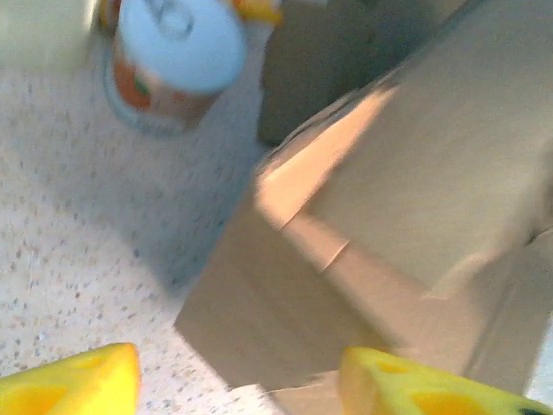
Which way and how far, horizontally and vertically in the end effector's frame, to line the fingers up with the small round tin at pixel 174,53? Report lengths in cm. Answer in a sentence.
The sideways and vertical offset from the gripper's axis to the small round tin at pixel 174,53 is 3.6 cm left and 5.9 cm up.

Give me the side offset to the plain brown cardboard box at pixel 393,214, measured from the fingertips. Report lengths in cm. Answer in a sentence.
The lateral shift required before the jaws line up with the plain brown cardboard box at pixel 393,214 is 3.9 cm right.

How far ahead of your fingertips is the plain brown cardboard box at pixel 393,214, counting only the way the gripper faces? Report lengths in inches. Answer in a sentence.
Looking down the gripper's axis, the fingertips are behind the plain brown cardboard box at pixel 393,214 by 0.9 in.

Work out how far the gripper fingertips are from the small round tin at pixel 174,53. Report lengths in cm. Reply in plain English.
Straight-line range from the fingertips to the small round tin at pixel 174,53: 18.0 cm.

